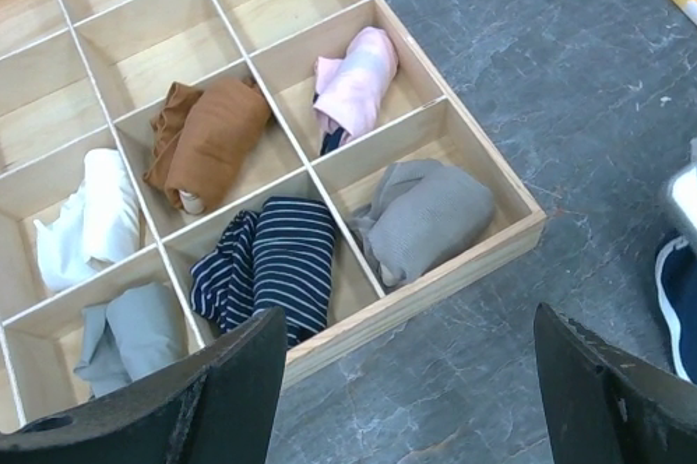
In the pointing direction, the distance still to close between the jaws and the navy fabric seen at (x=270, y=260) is 131 mm.
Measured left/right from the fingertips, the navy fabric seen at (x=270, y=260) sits 88 mm left.
